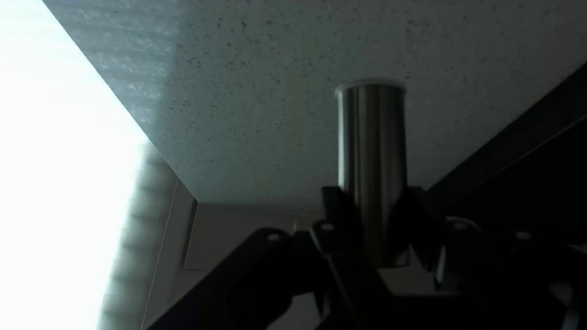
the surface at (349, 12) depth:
19cm.
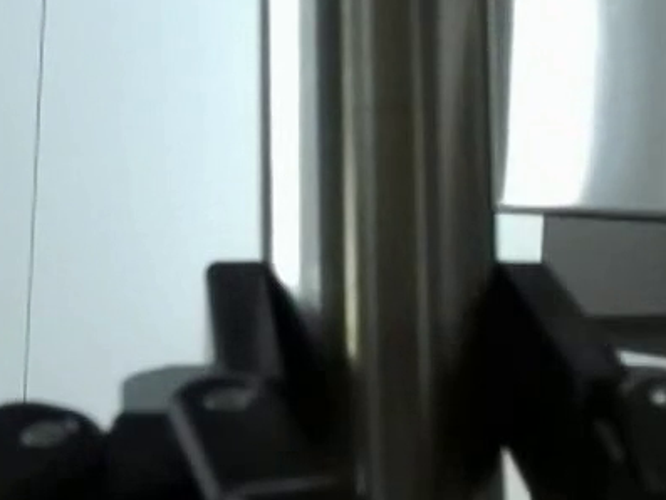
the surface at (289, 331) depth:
15cm.
